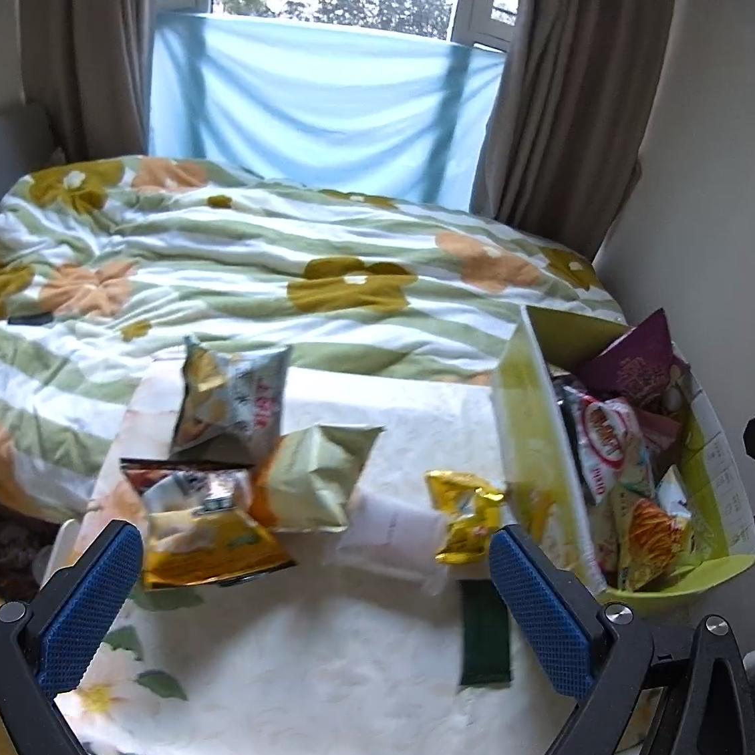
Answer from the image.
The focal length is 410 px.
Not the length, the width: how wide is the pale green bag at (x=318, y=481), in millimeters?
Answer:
Maybe 76 mm.
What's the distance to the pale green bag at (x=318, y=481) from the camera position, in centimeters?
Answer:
I'd estimate 30.2 cm.
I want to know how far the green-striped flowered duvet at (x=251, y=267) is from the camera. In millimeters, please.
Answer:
Its depth is about 901 mm.
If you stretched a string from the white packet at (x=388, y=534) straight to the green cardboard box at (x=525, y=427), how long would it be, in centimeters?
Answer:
I get 16.7 cm.
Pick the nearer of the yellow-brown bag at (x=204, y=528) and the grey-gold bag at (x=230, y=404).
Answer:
That's the yellow-brown bag.
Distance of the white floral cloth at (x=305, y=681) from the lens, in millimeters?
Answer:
The depth is 267 mm.
